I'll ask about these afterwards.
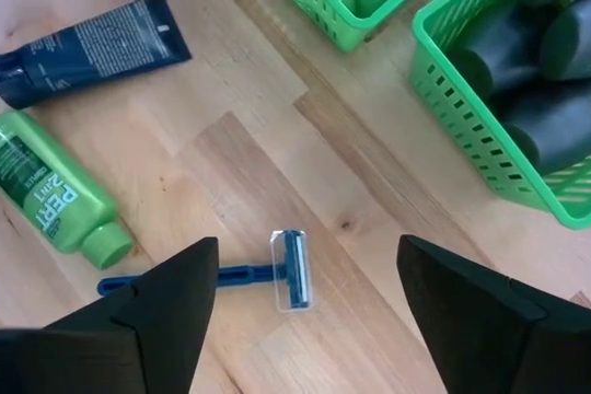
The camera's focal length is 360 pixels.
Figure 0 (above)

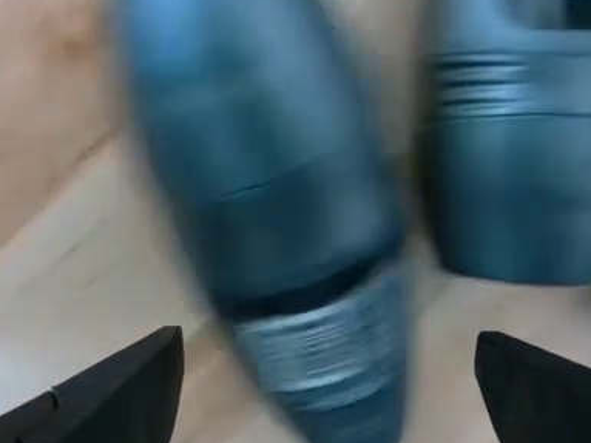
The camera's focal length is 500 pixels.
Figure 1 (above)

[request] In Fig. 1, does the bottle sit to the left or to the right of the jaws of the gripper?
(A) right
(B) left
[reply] A
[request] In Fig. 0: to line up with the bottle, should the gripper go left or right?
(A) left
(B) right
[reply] A
